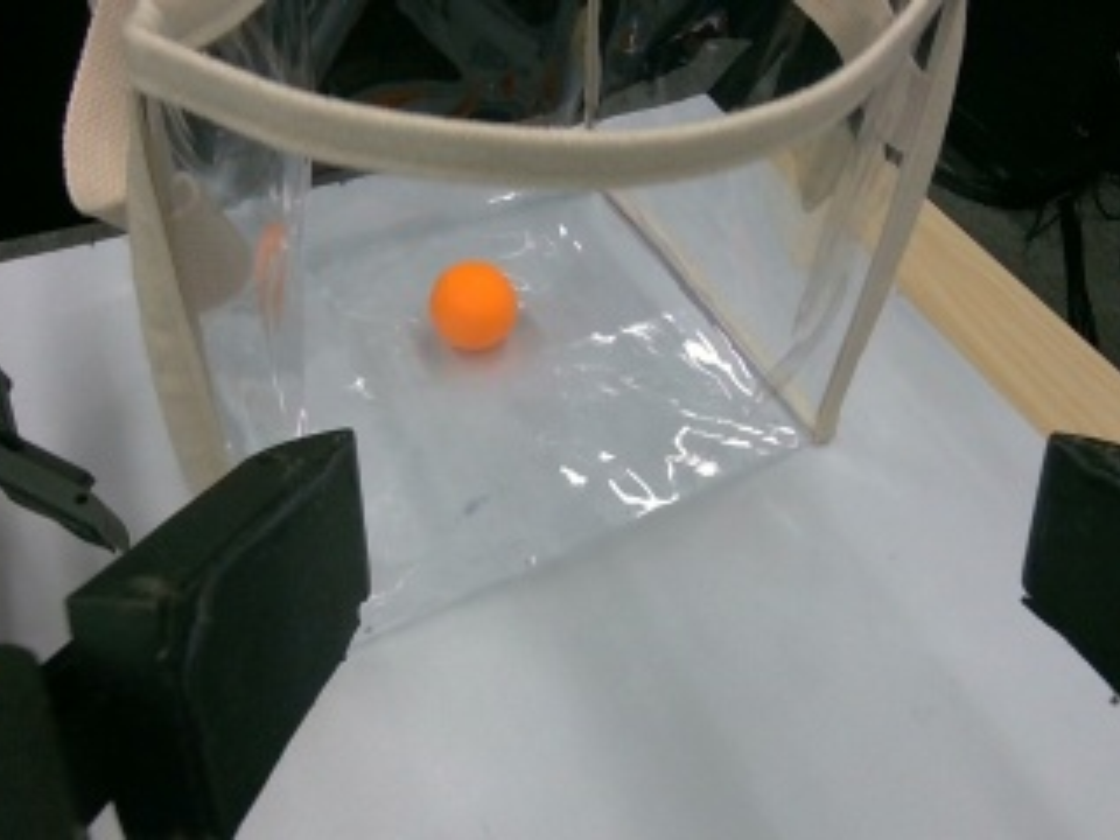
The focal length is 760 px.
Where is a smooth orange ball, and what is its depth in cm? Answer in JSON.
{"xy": [477, 306], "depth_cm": 35.6}
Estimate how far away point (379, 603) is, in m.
0.290
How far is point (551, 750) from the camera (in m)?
0.265
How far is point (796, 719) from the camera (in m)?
0.278
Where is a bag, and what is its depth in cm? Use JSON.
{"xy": [666, 152], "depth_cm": 12.6}
